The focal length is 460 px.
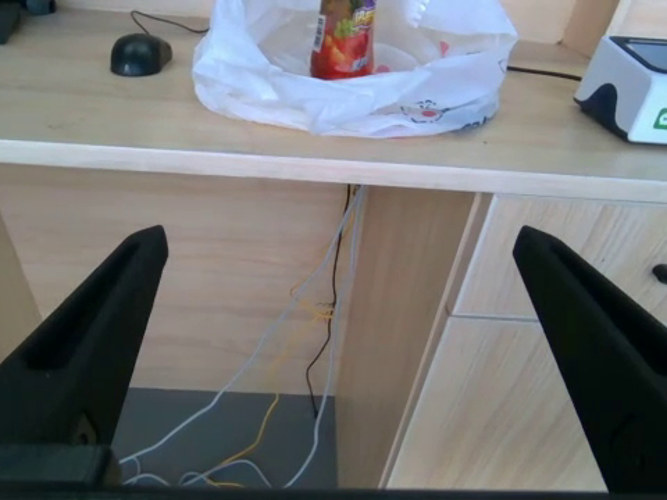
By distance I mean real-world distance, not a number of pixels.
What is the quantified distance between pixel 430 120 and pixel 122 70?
31.9 cm

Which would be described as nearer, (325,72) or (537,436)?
(325,72)

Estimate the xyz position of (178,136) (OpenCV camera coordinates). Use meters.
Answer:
(-0.122, -0.088, 0.351)

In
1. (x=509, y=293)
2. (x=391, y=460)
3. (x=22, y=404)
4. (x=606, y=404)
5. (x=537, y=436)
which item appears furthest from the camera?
(x=391, y=460)

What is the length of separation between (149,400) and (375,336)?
0.74 m

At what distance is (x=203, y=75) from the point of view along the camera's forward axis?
0.30m

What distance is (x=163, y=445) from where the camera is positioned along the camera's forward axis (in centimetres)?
109.0

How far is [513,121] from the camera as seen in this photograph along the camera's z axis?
43.8 cm

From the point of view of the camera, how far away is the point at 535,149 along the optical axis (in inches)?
15.33

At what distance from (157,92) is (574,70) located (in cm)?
50.5

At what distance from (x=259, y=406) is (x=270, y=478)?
178 millimetres

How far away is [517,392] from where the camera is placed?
1.685 ft

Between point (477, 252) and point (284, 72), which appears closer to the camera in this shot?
point (284, 72)

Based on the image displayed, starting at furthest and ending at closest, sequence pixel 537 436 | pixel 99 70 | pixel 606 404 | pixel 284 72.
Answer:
pixel 537 436 > pixel 99 70 > pixel 284 72 > pixel 606 404

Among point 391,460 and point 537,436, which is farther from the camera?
point 391,460

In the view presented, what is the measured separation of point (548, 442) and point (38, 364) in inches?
24.38

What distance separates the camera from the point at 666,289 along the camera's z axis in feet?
1.42

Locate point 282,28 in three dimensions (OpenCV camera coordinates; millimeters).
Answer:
(-59, -250, 517)

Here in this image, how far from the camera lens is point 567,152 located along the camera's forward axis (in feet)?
1.29

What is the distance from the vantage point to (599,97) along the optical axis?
0.45m

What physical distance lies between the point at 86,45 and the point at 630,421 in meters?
0.65

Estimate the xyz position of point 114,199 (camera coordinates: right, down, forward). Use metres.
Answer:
(-0.428, -0.097, 0.861)

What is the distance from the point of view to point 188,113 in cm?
39.3
